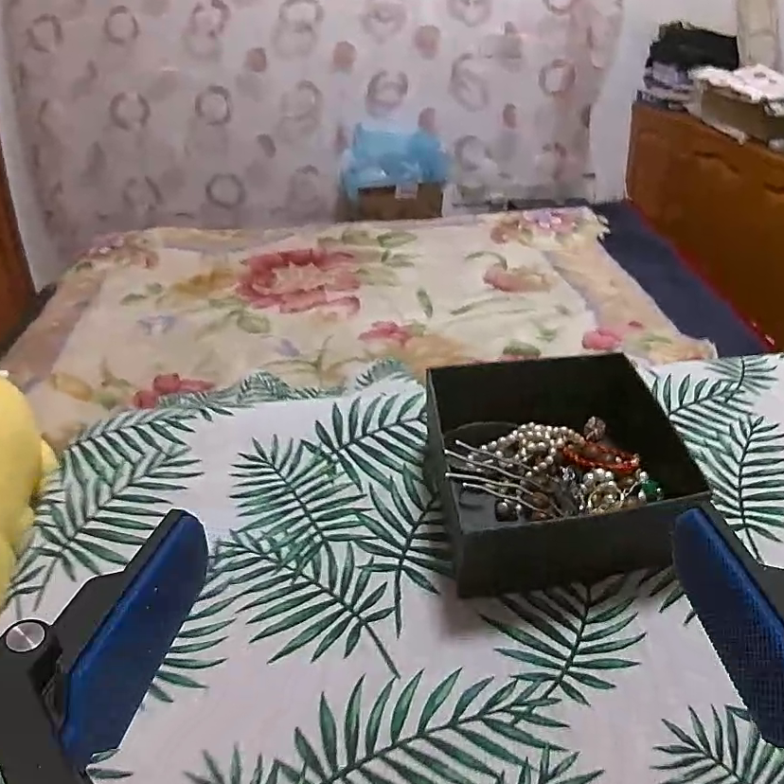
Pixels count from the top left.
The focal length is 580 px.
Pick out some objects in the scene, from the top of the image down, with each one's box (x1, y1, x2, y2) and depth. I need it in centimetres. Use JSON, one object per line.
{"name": "blue plastic bag", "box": [342, 122, 448, 201], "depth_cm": 200.5}
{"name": "cardboard box", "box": [340, 184, 443, 221], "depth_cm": 189.6}
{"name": "floral bedspread", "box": [1, 209, 715, 445], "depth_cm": 102.1}
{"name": "black box", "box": [426, 354, 709, 597], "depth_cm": 25.4}

